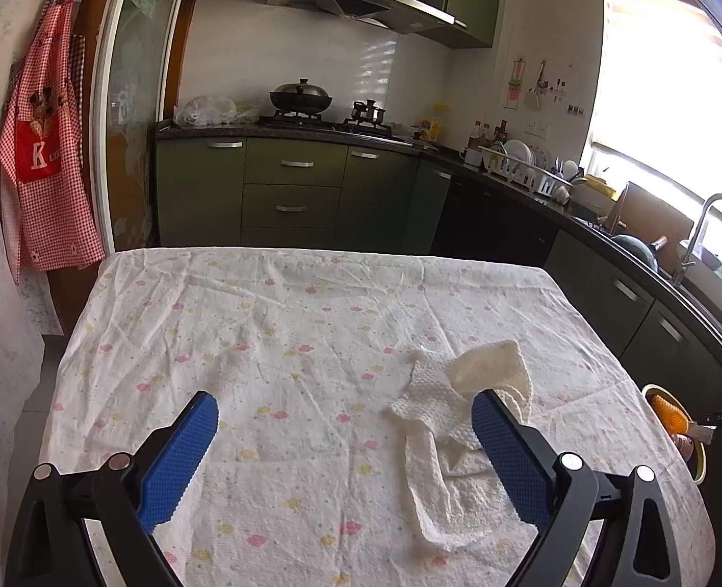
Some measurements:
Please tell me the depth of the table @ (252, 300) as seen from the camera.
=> Maybe 27.4 cm.
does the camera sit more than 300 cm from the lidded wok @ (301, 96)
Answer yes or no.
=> no
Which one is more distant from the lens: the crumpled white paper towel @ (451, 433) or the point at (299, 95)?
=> The point at (299, 95) lies farther out.
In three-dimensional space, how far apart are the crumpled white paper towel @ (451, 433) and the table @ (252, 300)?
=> That's roughly 20.1 cm.
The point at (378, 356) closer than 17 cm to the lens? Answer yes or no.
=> no
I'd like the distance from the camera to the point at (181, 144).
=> Estimated at 104.6 cm.
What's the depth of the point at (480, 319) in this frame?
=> The depth is 33.7 cm.
